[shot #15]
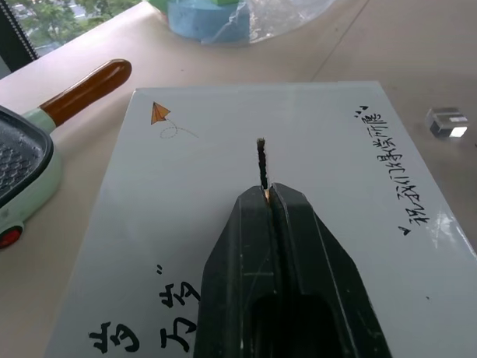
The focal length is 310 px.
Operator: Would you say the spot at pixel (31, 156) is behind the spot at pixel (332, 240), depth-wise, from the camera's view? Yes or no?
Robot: yes
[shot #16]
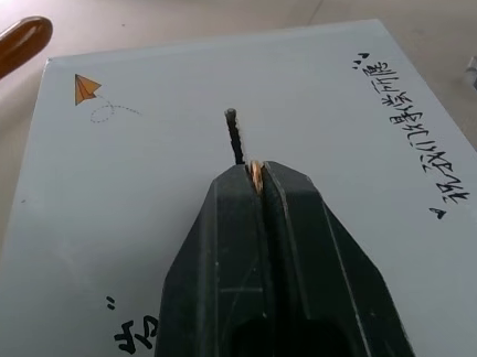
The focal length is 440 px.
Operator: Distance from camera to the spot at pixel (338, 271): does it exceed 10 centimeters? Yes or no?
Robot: no
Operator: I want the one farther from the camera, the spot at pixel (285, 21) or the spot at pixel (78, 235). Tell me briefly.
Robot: Farther: the spot at pixel (285, 21)
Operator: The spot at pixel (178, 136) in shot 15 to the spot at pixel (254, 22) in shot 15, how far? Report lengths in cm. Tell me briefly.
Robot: Somewhere around 39.7 centimeters.
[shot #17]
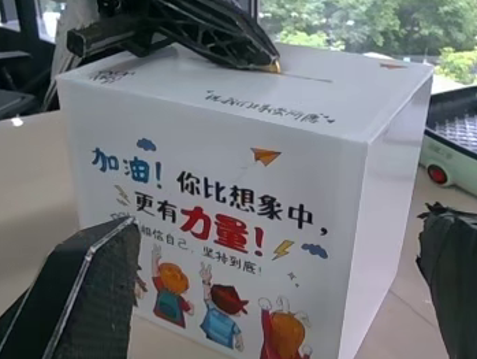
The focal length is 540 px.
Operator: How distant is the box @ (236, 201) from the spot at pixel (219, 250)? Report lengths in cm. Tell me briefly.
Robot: About 3.1 centimeters.
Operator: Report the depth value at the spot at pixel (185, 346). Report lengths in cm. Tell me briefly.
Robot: Approximately 31.3 centimeters.
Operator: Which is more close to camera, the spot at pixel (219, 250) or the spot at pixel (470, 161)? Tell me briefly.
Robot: That's the spot at pixel (219, 250).
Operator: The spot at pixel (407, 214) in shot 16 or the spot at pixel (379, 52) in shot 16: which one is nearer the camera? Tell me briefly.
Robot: The spot at pixel (407, 214) in shot 16.
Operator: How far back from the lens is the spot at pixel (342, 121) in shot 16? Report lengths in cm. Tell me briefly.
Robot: About 13.1 centimeters from the camera.
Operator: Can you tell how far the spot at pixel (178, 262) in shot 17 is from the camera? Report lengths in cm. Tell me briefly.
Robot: Estimated at 29.6 centimeters.
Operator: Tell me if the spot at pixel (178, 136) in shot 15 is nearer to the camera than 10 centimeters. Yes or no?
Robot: no
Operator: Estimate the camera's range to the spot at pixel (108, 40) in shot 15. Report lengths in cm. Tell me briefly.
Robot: The camera is 48.9 centimeters from the spot at pixel (108, 40) in shot 15.
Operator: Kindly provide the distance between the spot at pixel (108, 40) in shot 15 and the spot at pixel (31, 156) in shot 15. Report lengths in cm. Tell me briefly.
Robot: About 29.9 centimeters.
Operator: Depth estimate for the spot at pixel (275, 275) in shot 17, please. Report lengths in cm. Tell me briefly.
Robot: Estimated at 26.2 centimeters.
